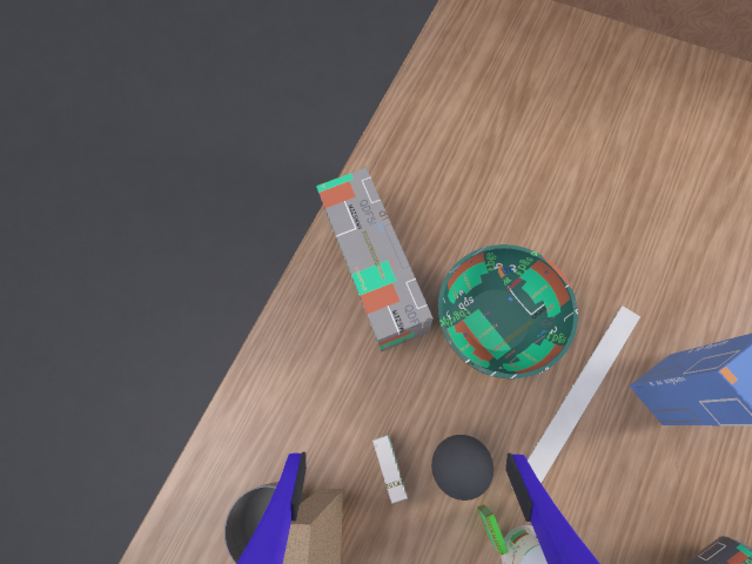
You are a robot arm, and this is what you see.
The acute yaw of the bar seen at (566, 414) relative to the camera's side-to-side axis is 54 deg.
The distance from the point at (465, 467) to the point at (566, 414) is 129 mm.
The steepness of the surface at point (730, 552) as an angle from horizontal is 69 deg.
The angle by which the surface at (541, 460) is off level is 0 deg.
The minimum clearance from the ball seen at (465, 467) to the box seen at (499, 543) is 13 mm.
